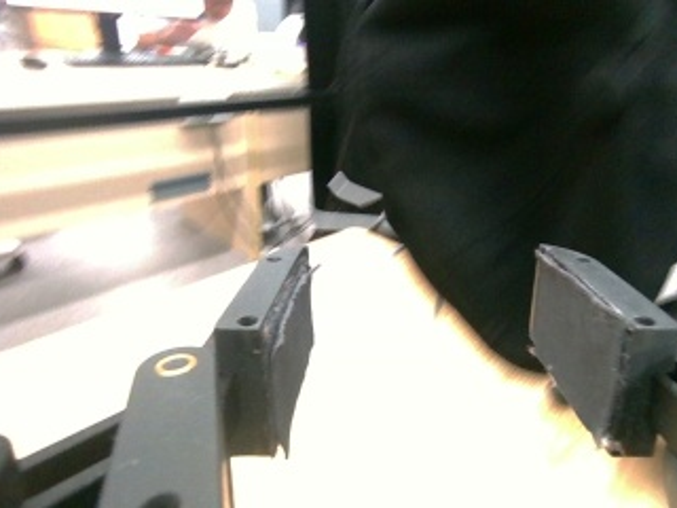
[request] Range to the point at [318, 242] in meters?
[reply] approximately 0.77 m
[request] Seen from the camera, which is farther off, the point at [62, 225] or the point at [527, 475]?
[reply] the point at [62, 225]
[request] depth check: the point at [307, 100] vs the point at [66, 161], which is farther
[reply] the point at [307, 100]
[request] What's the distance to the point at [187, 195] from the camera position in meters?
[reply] approximately 1.64 m
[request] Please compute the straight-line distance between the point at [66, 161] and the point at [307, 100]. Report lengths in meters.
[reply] approximately 0.75 m
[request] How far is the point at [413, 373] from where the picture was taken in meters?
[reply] approximately 0.49 m
